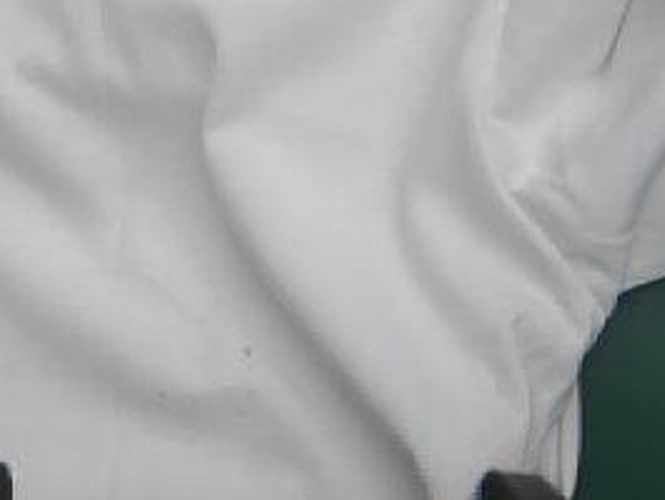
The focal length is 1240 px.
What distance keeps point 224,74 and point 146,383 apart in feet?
0.29

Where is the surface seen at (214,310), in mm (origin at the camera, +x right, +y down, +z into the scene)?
(-32, 16, 334)

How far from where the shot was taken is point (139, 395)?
0.34 m

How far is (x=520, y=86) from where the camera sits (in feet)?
1.06

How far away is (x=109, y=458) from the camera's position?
0.34 meters

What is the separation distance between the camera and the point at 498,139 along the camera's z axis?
0.32 meters

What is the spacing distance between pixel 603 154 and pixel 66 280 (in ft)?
0.48

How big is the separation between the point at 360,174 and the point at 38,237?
0.09 meters

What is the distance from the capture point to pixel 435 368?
32.1 centimetres

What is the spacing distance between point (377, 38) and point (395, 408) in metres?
0.10

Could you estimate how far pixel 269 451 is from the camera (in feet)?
1.07

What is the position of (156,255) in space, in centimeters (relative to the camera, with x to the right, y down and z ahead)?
(-4.8, 0.1, 33.9)

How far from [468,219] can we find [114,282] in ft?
0.32

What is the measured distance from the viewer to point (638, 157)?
12.44 inches

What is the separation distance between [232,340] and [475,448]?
69mm

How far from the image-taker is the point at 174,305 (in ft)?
1.10

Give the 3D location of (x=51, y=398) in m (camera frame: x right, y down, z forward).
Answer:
(-0.078, 0.041, 0.341)

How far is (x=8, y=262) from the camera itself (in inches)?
13.65
